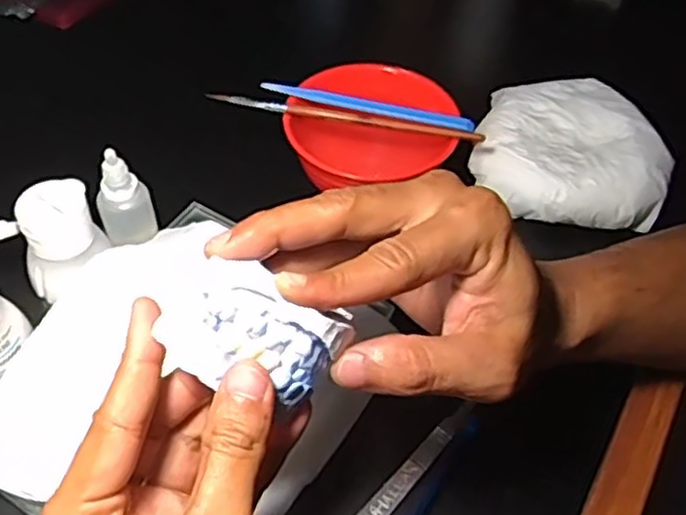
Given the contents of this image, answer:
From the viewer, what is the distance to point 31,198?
382 millimetres

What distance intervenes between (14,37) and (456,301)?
1.563ft

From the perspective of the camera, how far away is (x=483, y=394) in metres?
0.27

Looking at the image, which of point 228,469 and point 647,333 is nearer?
point 228,469

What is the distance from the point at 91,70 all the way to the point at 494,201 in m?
0.47

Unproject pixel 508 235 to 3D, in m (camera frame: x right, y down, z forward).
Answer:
(0.064, -0.009, 0.276)

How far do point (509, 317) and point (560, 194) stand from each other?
189 millimetres

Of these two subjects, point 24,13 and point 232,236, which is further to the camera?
point 24,13

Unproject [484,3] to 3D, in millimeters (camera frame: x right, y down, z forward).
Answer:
(153, -275, 774)

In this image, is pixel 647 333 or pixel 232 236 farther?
pixel 647 333

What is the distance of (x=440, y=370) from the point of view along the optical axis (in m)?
0.26

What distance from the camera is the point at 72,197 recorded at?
1.271ft

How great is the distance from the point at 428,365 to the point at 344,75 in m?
0.28

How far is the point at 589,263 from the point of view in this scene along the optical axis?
1.131 feet

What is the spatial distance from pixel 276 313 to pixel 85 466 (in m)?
0.08

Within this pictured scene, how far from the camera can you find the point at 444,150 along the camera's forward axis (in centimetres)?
44.2

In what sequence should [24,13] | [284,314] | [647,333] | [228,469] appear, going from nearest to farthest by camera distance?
[228,469], [284,314], [647,333], [24,13]

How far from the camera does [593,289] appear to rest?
0.33m

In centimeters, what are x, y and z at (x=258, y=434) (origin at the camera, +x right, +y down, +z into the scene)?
(-2.8, 6.0, 23.8)

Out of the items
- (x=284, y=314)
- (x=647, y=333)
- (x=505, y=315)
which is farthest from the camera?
(x=647, y=333)

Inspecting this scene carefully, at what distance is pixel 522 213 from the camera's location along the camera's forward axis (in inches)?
18.18

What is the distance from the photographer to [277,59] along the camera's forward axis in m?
0.70

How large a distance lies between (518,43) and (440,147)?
0.48m
